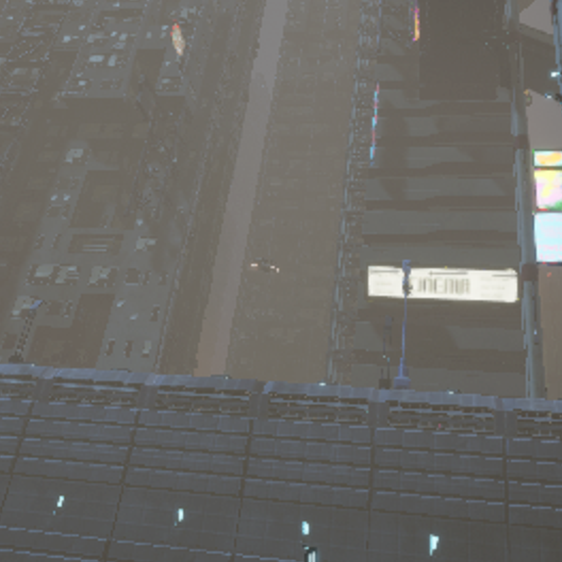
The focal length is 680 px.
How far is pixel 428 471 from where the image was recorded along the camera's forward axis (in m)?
32.3

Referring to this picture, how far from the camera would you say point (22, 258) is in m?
59.2

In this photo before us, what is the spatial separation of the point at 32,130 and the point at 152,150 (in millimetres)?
13346

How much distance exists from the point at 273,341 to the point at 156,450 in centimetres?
4237

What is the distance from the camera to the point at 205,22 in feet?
210

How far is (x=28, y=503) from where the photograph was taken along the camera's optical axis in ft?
116

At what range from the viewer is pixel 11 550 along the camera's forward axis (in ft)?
113

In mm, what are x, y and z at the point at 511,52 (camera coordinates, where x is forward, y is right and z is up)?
(44749, 15891, 15847)

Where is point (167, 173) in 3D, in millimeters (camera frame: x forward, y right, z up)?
(57267, -9607, 9363)

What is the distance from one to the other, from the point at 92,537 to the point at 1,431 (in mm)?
7747

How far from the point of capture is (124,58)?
208ft

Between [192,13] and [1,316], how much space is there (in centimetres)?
3296

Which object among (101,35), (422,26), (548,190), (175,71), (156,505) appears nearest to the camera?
(548,190)

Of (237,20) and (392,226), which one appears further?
(237,20)

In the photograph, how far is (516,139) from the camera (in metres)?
41.9

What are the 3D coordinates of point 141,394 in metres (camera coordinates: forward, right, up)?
(36.92, -7.25, -5.70)

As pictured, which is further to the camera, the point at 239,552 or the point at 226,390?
the point at 226,390

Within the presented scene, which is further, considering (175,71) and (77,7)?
(77,7)

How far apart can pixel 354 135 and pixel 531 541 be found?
41247 millimetres

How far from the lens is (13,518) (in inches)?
1391

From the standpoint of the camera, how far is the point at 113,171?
202ft

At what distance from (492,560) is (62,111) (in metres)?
53.3

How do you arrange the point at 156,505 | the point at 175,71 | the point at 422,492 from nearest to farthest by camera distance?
the point at 422,492, the point at 156,505, the point at 175,71
